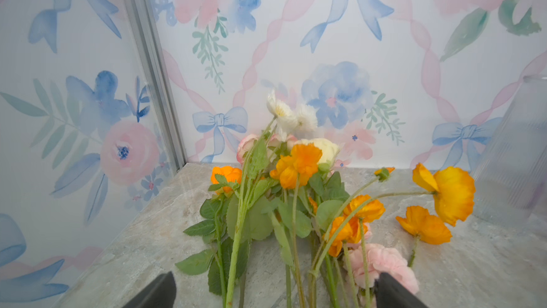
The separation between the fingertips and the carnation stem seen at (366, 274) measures 17.1 cm.
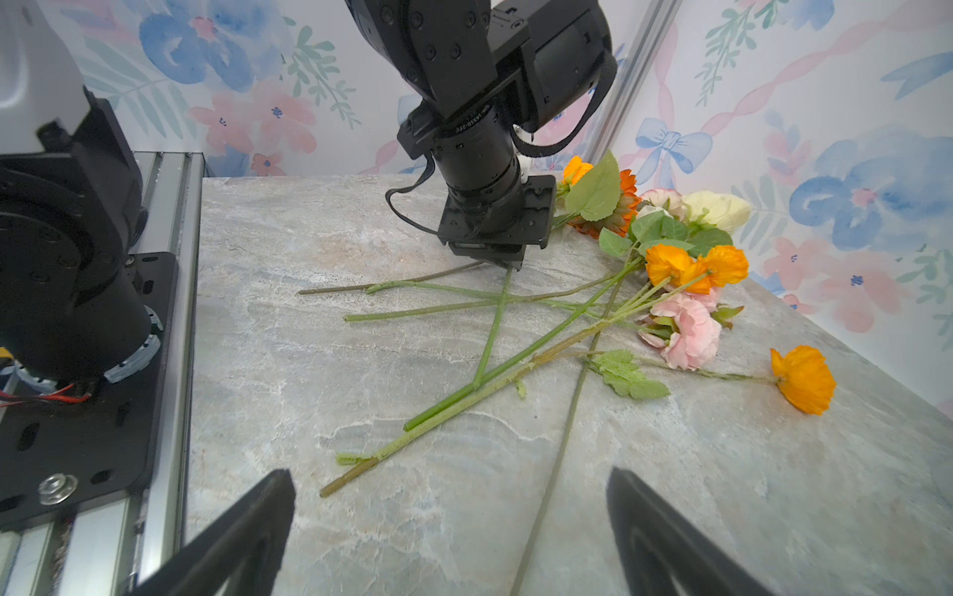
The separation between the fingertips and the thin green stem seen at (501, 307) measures 26.0 cm.
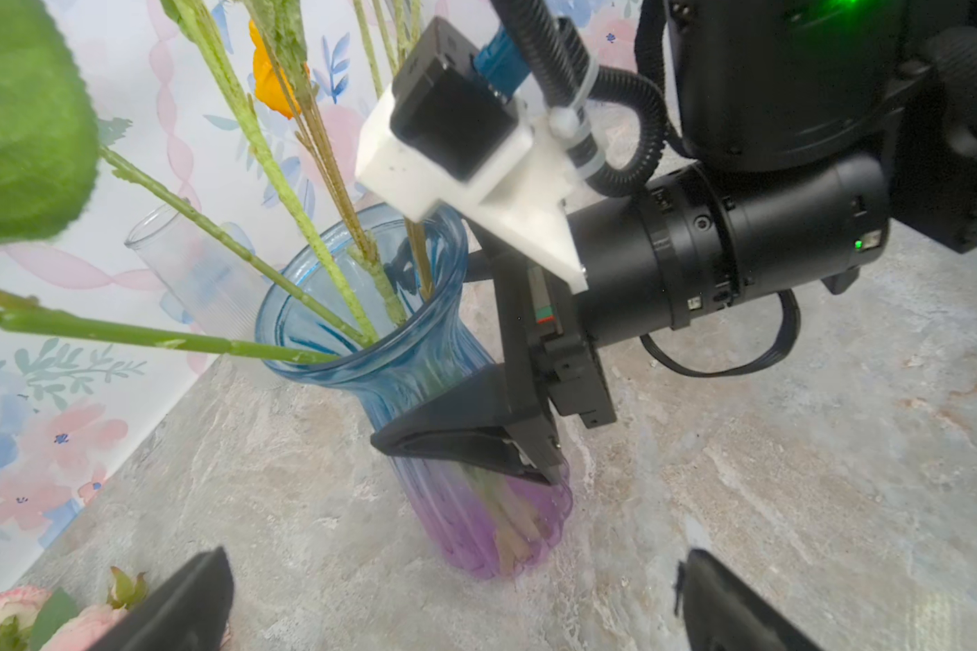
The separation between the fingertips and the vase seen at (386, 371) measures 10.0 cm.
